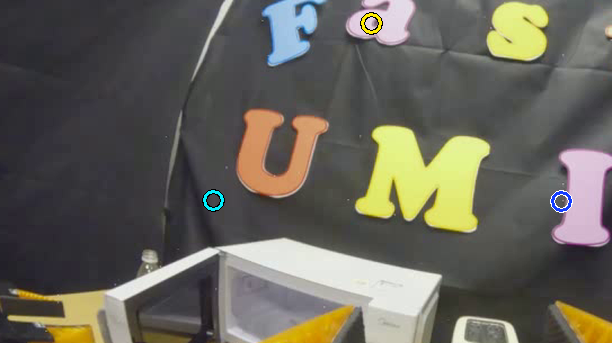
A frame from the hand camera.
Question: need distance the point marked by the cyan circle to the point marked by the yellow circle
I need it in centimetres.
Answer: 85.5 cm or so.

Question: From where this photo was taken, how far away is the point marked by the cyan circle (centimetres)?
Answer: I'd estimate 120.6 cm.

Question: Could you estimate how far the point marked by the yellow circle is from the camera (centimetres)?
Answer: Depth: 111.7 cm.

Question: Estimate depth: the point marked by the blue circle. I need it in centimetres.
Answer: Looks like 76.5 cm.

